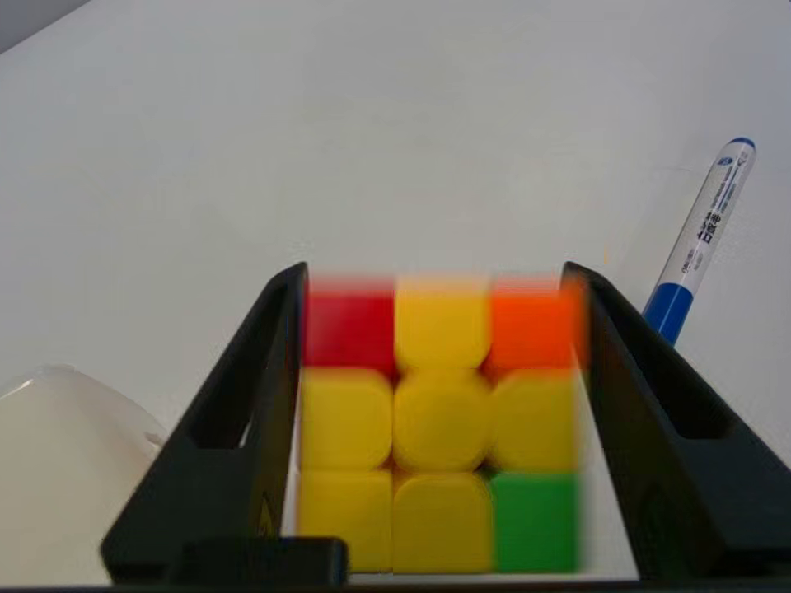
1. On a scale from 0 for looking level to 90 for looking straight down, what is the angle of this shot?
62°
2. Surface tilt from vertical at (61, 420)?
90°
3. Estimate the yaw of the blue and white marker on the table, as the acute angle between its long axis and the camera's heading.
29°
